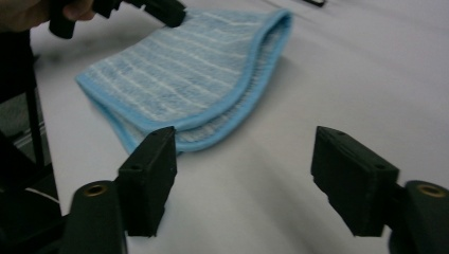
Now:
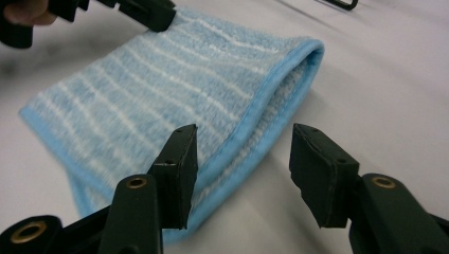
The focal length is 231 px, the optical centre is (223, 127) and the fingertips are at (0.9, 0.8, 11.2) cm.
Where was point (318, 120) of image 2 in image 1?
[296, 84]
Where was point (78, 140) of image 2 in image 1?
[128, 95]
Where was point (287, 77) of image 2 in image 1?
[267, 38]
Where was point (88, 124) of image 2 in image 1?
[135, 87]
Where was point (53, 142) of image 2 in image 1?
[107, 97]
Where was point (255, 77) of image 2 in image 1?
[246, 43]
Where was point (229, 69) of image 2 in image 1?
[228, 45]
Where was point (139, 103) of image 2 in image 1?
[171, 73]
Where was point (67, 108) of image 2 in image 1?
[113, 77]
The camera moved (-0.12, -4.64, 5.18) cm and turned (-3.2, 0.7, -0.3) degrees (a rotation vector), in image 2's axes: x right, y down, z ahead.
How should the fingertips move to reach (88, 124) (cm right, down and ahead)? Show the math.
Match in image 1: (135, 87)
Lens distortion: small
Without the rotation = (135, 87) rotated by (3.2, -0.7, 0.3) degrees = (131, 73)
Parallax in y = 73 - 124 = -51 px
Pixels from centre = 73 - 127 = -54 px
Depth = (focal length · move down - pixels from centre · move ahead) / parallax = (231 · (-4.64) - (-54) · 5.18) / (-51) = (-1071.84 - (-279.72)) / (-51) = -792.12 / (-51) = 15.5 cm
Right of the camera = (x - centre x) · depth / focal length = (88 - 223) · 15.5 / 231 = -9.1 cm
Down from the camera = (y - centre y) · depth / focal length = (124 - 127) · 15.5 / 231 = -0.2 cm
From the fingertips = (right, down, depth) - fingertips = (-9.1, -0.2, 15.5) - (0.9, 0.8, 11.2) = (-10.0, -1.0, 4.3) cm
Between the fingers? no
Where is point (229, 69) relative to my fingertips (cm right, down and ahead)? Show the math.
Match in image 1: (228, 45)
Lens distortion: small
Without the rotation = (228, 45) rotated by (3.2, -0.7, 0.3) degrees = (226, 30)
Parallax in y = 30 - 69 = -39 px
Pixels from centre = 30 - 127 = -97 px
Depth = (focal length · move down - pixels from centre · move ahead) / parallax = (231 · (-4.64) - (-97) · 5.18) / (-39) = (-1071.84 - (-502.46)) / (-39) = -569.38 / (-39) = 14.6 cm
Right of the camera = (x - centre x) · depth / focal length = (229 - 223) · 14.6 / 231 = 0.4 cm
Down from the camera = (y - centre y) · depth / focal length = (69 - 127) · 14.6 / 231 = -3.7 cm
From the fingertips = (right, down, depth) - fingertips = (0.4, -3.7, 14.6) - (0.9, 0.8, 11.2) = (-0.5, -4.5, 3.4) cm
Between the fingers? no
